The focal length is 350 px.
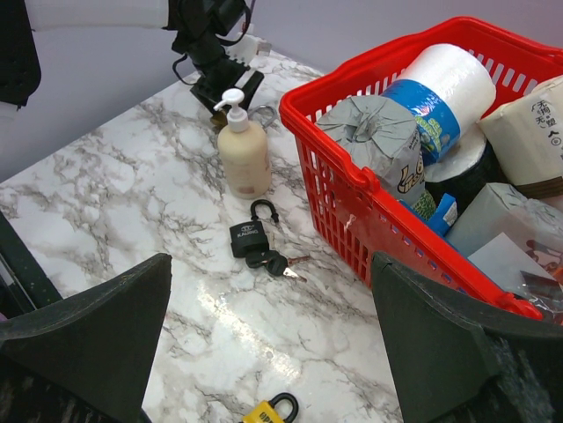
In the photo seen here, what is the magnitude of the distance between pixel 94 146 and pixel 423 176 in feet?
2.123

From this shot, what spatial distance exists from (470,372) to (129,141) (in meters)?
0.763

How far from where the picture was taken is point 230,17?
1.832 ft

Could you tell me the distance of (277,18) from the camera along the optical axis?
2.729 feet

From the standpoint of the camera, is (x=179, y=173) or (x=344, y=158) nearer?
(x=344, y=158)

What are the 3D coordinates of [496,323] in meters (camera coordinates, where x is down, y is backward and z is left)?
(0.023, -0.072, -0.045)

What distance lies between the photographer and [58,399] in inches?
2.87

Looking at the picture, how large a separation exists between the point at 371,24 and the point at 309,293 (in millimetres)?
538

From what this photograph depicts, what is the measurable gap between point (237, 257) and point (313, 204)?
148mm

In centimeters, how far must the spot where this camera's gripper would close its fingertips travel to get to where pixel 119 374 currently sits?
7.0

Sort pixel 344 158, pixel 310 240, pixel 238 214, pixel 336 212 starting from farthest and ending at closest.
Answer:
pixel 238 214 → pixel 310 240 → pixel 336 212 → pixel 344 158

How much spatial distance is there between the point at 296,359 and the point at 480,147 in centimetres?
35.1

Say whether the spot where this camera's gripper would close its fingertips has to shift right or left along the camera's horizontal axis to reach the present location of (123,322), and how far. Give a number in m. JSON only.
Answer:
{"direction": "left", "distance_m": 0.042}

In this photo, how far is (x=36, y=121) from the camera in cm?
68.6

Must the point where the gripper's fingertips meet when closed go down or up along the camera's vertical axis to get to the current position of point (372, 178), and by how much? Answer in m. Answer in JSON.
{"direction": "up", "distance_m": 0.049}

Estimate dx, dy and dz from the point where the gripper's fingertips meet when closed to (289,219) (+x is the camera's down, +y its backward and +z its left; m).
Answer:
(-0.009, -0.426, -0.016)

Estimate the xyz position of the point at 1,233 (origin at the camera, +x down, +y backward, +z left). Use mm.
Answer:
(36, -595, 493)

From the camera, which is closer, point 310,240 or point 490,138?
point 490,138

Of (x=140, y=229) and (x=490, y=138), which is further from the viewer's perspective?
(x=140, y=229)

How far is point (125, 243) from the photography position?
1.854 feet

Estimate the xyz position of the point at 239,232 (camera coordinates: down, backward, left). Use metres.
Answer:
(0.029, -0.534, 0.068)

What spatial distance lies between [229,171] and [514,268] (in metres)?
0.406

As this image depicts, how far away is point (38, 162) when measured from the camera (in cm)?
70.1

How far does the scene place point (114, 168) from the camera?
671 millimetres

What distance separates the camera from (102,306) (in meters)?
0.091

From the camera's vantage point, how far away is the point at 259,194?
0.599 metres

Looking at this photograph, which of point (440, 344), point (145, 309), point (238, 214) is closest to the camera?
point (440, 344)
